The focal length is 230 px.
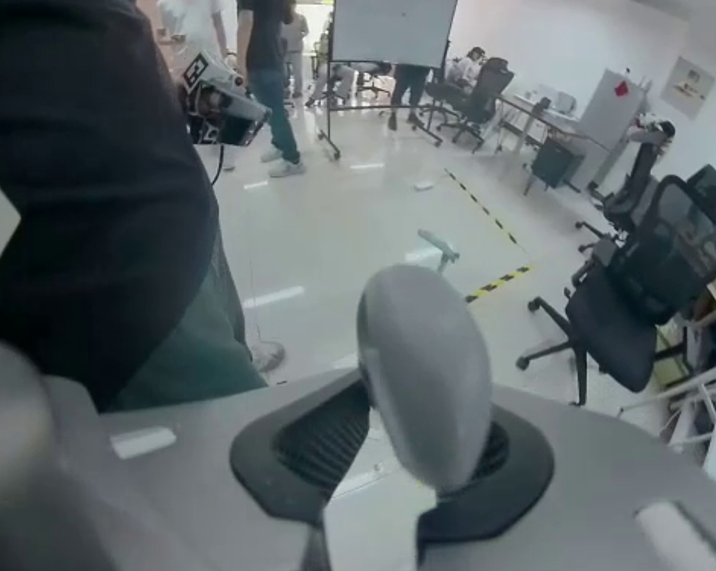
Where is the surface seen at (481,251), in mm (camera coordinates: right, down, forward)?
(834, -225, 1403)

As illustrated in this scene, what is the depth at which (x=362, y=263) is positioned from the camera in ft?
4.42

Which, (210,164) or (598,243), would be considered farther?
(210,164)

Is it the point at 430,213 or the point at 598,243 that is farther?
the point at 430,213

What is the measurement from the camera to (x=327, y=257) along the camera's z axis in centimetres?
137.1

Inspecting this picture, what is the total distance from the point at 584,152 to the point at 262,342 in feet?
12.15

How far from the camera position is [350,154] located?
2.08m

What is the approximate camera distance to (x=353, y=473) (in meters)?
0.80

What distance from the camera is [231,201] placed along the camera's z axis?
1.67 metres

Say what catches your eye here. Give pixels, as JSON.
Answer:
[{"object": "whiteboard", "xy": [389, 11]}]

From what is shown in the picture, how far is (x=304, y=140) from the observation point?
2270 millimetres

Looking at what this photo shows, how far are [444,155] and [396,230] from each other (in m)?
1.43

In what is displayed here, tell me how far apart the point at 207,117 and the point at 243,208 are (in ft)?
4.73

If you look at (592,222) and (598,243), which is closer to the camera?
(598,243)

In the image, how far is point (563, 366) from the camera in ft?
3.13

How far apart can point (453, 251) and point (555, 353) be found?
1.10 meters

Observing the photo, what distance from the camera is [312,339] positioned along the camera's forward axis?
43.67 inches

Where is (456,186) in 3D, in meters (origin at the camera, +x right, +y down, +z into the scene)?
(0.884, -0.904, 1.831)
